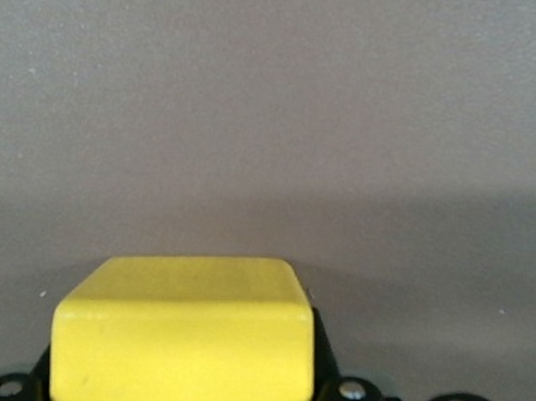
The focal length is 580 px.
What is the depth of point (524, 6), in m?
0.15
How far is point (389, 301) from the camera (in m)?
0.15
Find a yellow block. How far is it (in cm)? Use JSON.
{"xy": [182, 355], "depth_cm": 10.9}
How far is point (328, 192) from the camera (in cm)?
15.5
